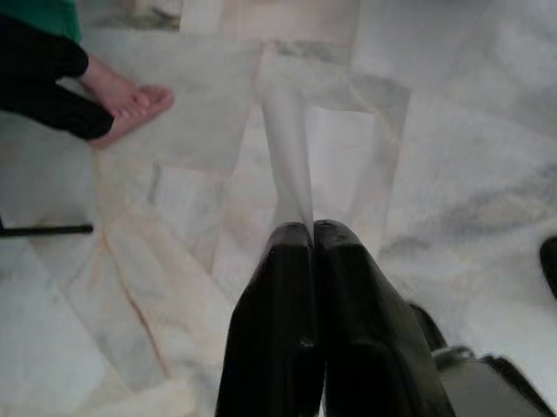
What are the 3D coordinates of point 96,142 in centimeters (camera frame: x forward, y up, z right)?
(82.7, 14.9, -43.4)

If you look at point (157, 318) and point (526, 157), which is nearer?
point (526, 157)

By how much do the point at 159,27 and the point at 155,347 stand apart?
751 mm

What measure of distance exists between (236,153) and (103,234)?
37.8 cm

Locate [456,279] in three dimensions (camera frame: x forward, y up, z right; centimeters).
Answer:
(60.6, -12.8, 30.3)

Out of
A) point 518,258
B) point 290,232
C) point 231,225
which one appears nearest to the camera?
point 290,232

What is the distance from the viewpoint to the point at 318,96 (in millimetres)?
719

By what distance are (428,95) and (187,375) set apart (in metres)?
0.739

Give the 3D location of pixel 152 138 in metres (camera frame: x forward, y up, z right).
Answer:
(0.824, 0.156, -0.299)

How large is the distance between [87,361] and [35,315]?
18.8cm

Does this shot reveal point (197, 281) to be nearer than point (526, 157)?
No

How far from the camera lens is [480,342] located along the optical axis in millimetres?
587

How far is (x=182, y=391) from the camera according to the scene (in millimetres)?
737

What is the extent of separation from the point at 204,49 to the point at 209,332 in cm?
63.5

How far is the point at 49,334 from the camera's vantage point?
0.851 meters

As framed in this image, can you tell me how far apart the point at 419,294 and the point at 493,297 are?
0.119 meters

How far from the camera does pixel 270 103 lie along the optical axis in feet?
0.375

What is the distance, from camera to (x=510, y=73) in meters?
0.624

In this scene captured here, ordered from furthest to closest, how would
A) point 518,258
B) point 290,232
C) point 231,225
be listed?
point 231,225 → point 518,258 → point 290,232

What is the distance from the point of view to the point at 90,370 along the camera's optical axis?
31.95 inches

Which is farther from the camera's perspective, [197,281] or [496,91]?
[197,281]

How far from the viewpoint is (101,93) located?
2.529 ft

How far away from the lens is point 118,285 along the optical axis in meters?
0.804
